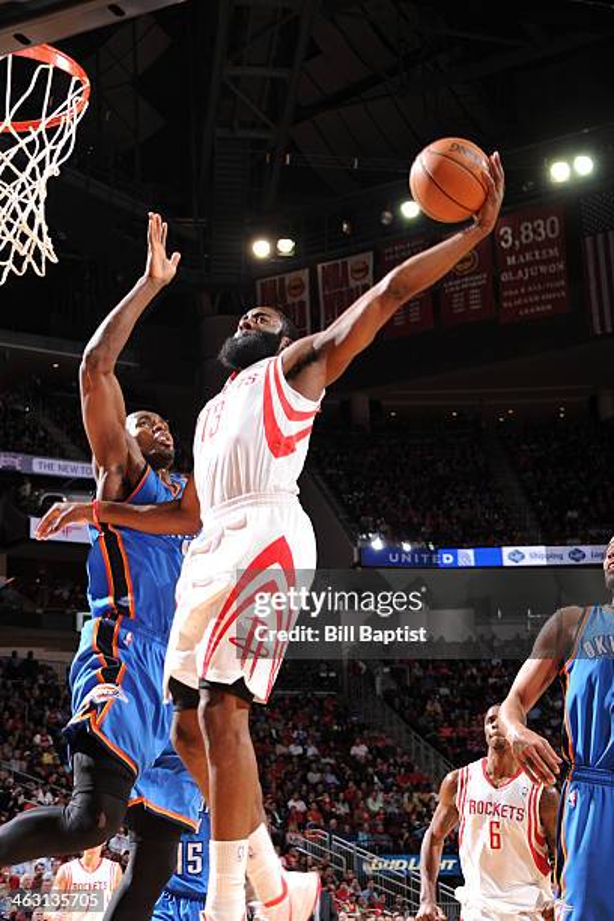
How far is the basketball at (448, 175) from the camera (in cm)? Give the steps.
Endpoints: (448, 137), (448, 224)
Real size ~ 26.3 cm
Size in the image = 224 - 137 = 87 px
Focal length ~ 1200 px
Distance from the camera = focal length * real size / size in the image = 1200 * 26.3 / 87 = 362.8 cm
